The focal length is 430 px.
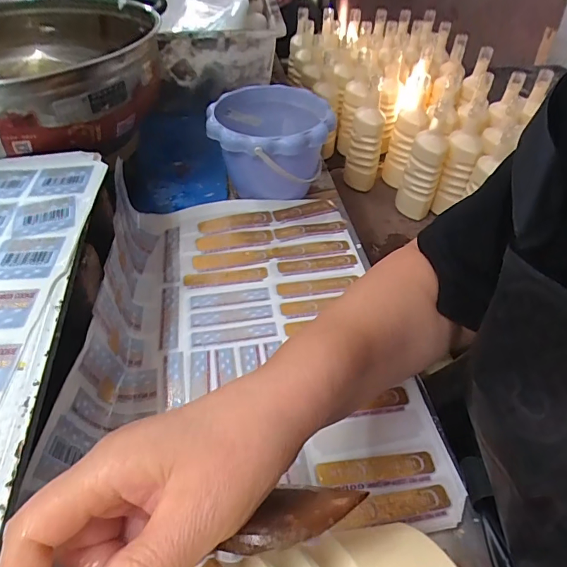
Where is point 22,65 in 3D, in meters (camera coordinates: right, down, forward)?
(-0.330, -0.276, 0.546)

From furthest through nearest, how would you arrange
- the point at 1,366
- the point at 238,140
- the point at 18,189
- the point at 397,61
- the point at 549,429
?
the point at 397,61
the point at 238,140
the point at 18,189
the point at 1,366
the point at 549,429

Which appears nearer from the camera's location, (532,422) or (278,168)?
(532,422)

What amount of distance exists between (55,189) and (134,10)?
0.929ft

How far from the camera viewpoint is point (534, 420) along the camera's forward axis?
0.23 meters

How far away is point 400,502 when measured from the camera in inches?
12.67

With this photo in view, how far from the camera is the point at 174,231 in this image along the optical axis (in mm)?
520

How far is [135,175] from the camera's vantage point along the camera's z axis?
0.55 m

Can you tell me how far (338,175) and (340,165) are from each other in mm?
115

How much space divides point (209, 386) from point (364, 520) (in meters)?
0.17

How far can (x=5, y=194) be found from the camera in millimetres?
366

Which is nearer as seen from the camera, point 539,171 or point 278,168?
point 539,171

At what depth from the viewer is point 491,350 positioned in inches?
9.51

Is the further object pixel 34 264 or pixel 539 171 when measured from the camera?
pixel 34 264

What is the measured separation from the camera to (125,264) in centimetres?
43.0

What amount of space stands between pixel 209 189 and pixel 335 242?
0.20 m

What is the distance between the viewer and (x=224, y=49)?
0.67 metres

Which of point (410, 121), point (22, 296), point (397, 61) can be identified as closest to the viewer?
point (22, 296)

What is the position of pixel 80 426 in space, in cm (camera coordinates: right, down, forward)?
(-15.2, 10.7, 32.4)

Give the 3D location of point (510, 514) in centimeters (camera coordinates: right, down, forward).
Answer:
(13.3, 13.5, 25.3)

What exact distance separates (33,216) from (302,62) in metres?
1.16

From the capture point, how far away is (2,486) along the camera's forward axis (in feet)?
0.69

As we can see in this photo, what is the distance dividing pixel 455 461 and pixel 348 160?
0.89 meters
